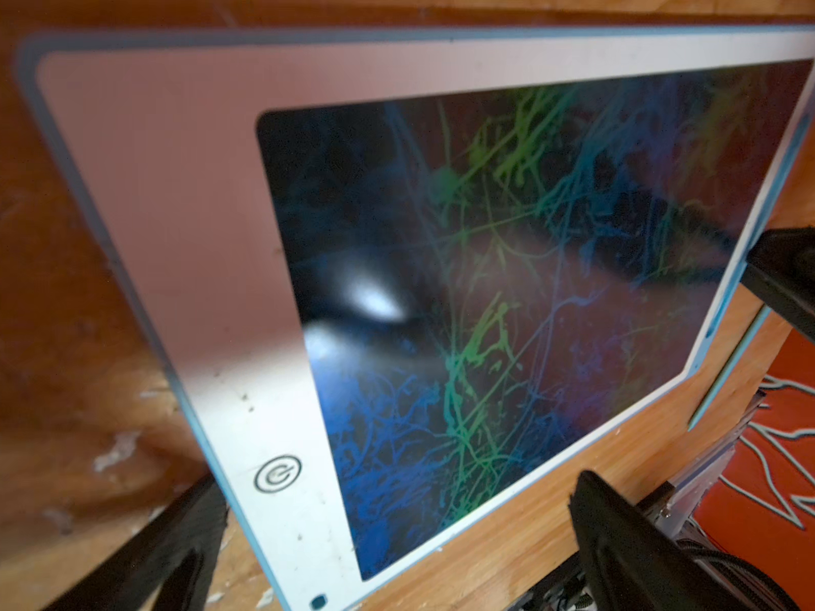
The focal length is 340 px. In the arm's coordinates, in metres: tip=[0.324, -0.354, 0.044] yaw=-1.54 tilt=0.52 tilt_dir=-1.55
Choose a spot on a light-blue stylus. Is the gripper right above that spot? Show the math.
Light-blue stylus: at (729, 370)
Spot straight below the gripper: (364, 437)
Gap right in the picture ≈ 0.330 m
Gap up in the picture ≈ -0.096 m, ignoring height (the point only appears above the landing spot because of the viewpoint)
Picture right, in the arm's axes = (cos(yaw), sin(yaw)) = (cos(-1.54), sin(-1.54)) = (0.031, -1.000)
Picture up, in the arm's axes = (-sin(yaw), cos(yaw)) = (1.000, 0.031)
Move = gap right × picture right + gap up × picture up = 0.330 × (0.031, -1.000) + (-0.096) × (1.000, 0.031) = (-0.086, -0.333) m
Target = tip + move = (0.324, -0.354) + (-0.086, -0.333) = (0.238, -0.687) m
Distance to move = √((-0.086)² + (-0.333)²) = 0.344 m
Lined up (within 0.02 m)? 0.344 ≥ 0.02, so no
